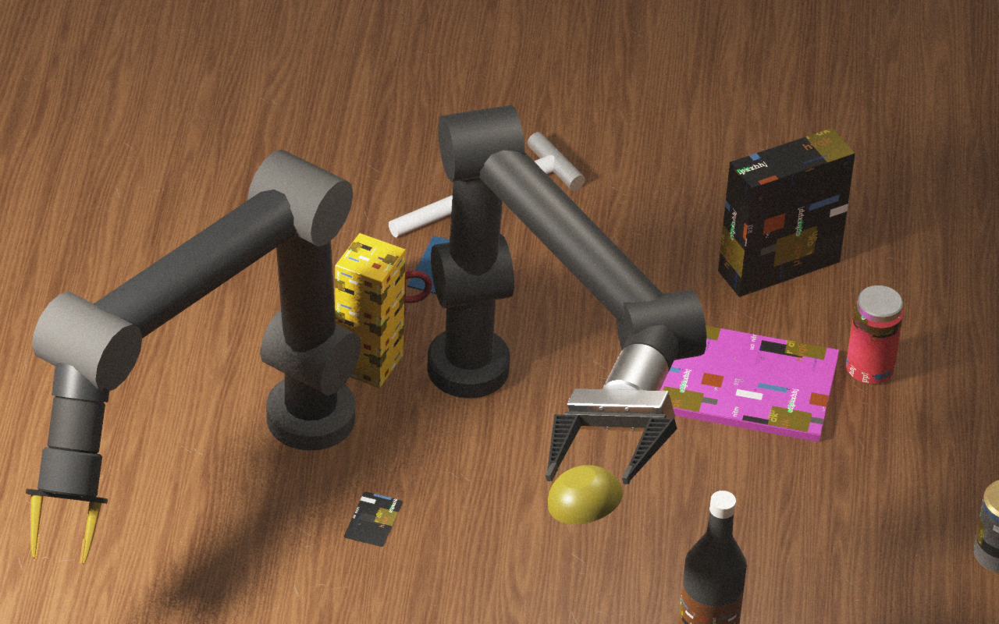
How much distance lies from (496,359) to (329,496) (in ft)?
1.039

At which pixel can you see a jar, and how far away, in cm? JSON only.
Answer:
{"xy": [875, 335], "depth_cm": 475.1}

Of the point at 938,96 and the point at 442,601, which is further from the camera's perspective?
the point at 938,96

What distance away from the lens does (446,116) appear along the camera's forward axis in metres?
4.482

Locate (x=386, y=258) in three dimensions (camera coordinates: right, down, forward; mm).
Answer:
(-149, -71, 4676)

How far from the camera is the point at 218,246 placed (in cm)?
434.5

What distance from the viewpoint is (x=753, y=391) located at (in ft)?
15.702

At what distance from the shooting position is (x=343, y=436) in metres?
4.702

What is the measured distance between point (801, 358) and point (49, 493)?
1.122m

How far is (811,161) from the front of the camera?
483.4 centimetres

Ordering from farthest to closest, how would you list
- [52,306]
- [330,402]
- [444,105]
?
[444,105] → [330,402] → [52,306]

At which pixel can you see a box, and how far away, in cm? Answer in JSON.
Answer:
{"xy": [372, 305], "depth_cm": 468.2}

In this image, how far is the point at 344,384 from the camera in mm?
4738

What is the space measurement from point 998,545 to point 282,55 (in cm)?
139.4

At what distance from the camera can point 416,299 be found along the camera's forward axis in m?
4.878

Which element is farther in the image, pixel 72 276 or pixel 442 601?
pixel 72 276

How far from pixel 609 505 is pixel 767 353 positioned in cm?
70.4

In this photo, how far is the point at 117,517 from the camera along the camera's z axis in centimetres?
459.8

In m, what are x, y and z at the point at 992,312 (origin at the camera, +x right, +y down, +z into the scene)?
(0.689, 0.001, 4.934)
